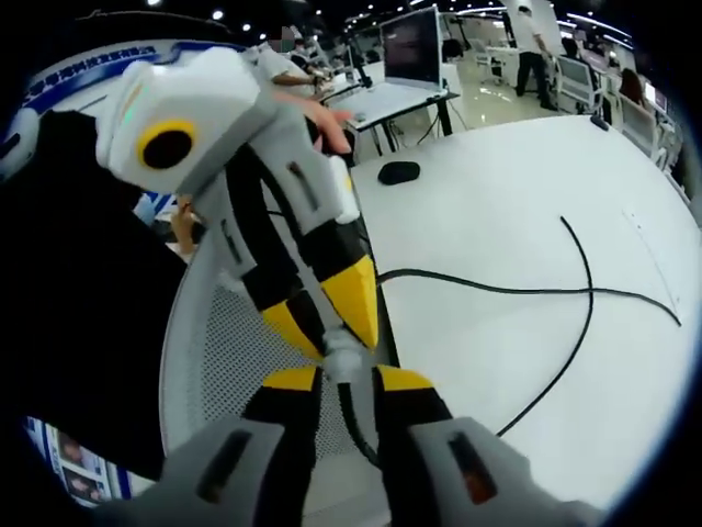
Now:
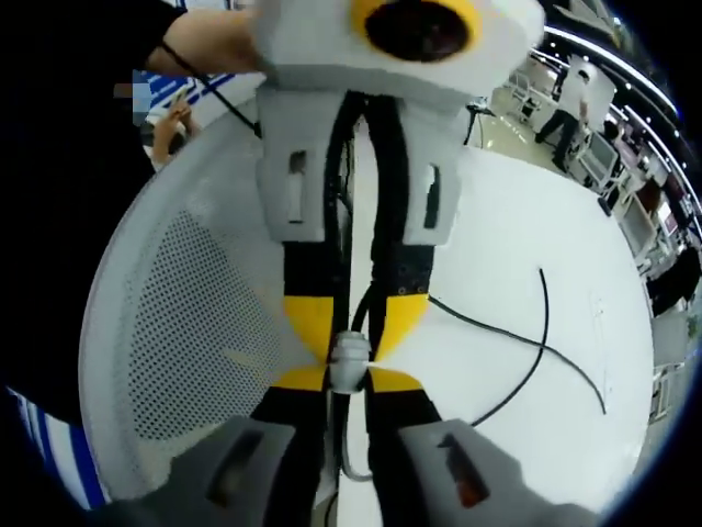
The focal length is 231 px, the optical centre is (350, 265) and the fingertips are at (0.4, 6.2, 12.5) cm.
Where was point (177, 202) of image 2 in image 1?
[212, 282]
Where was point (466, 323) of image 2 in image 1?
[505, 294]
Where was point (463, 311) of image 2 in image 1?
[498, 284]
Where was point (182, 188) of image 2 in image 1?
[212, 270]
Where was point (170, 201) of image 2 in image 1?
[206, 283]
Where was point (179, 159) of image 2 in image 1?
[202, 250]
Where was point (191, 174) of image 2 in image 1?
[216, 257]
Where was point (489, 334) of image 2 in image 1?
[532, 297]
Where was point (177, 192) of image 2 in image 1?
[209, 274]
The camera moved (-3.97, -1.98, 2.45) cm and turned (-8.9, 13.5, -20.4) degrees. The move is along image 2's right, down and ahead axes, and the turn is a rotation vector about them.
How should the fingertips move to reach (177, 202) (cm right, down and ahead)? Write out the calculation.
Match in image 1: (212, 282)
Lens distortion: too large to triangulate
Depth by eye: about 13.9 cm
Right of the camera: about -13.6 cm
Down from the camera: about -5.0 cm
Offset = (right, down, depth) - fingertips = (-13.6, -5.0, 13.9) - (0.4, 6.2, 12.5) = (-14.0, -11.2, 1.4) cm
Between the fingers? no
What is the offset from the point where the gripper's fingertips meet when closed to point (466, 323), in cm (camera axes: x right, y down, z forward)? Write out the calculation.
Match in image 1: (505, 294)
Lens distortion: too large to triangulate
Depth by eye: about 28.6 cm
Right of the camera: about 16.2 cm
Down from the camera: about 8.0 cm
Offset = (right, down, depth) - fingertips = (16.2, 8.0, 28.6) - (0.4, 6.2, 12.5) = (15.8, 1.8, 16.1) cm
Between the fingers? no
